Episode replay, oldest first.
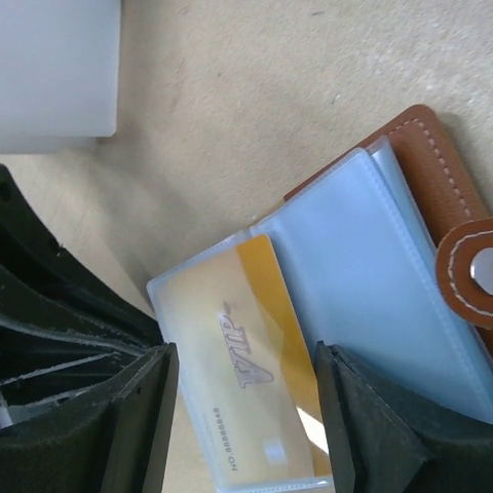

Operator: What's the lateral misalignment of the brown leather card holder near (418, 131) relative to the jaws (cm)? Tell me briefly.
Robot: 4.6 cm right or so.
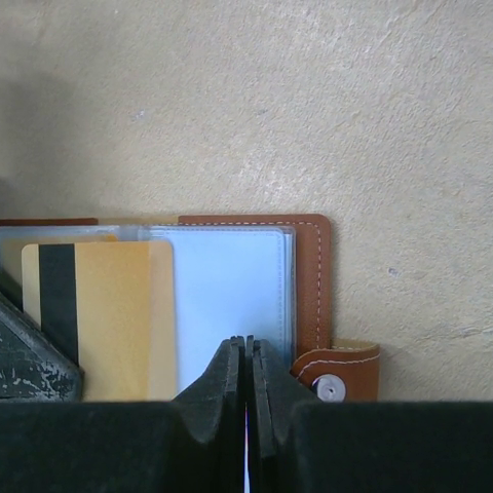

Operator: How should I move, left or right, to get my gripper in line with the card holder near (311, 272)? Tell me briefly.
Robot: My answer: right.
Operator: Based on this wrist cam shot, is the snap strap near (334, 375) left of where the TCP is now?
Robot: No.
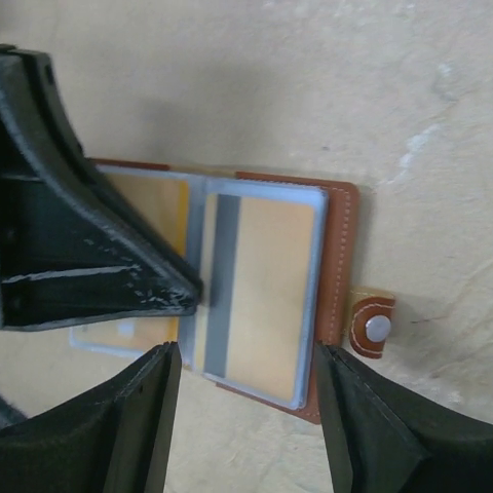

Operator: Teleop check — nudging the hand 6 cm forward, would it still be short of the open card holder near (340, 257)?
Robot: No.
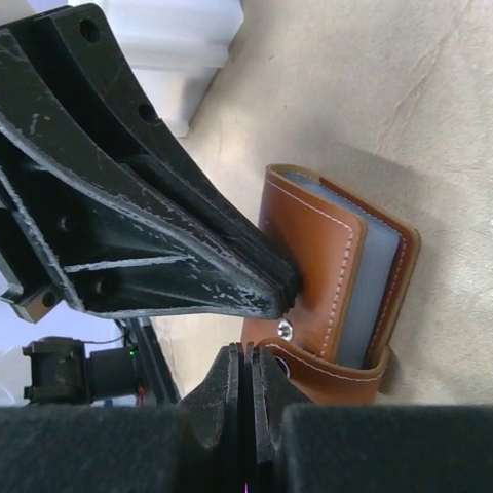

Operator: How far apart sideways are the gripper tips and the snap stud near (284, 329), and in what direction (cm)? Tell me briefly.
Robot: About 1.3 cm right, I think.
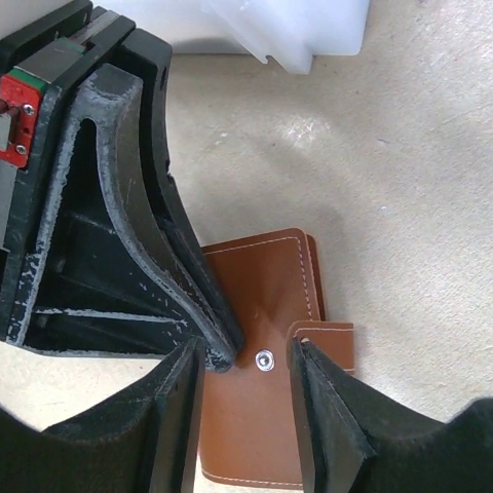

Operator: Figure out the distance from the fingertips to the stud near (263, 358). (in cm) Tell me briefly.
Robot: Roughly 4.1 cm.
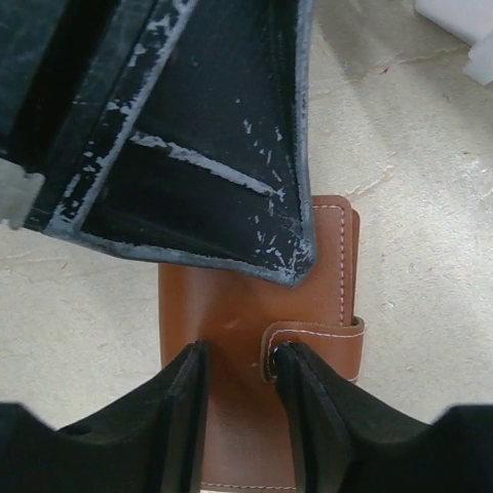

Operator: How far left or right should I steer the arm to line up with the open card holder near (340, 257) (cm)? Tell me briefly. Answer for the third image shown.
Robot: For the open card holder near (340, 257): 3.7 cm right.
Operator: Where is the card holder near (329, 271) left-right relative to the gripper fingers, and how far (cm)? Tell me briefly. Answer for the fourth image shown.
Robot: About 2.6 cm right.
